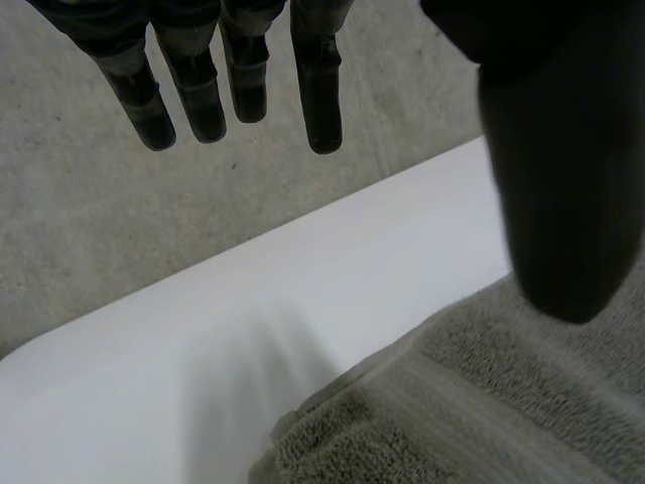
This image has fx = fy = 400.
<question>Depth reading at the surface at (140, 197)? Answer in cm.</question>
<answer>48.4cm, roughly.</answer>
<question>What's the depth of the surface at (158, 262) in this frame? Answer in cm.</question>
<answer>It's roughly 51.2cm from the lens.</answer>
<question>Tell me the distance from the viewpoint to the surface at (107, 311). Answer in cm.</question>
<answer>48.5cm or so.</answer>
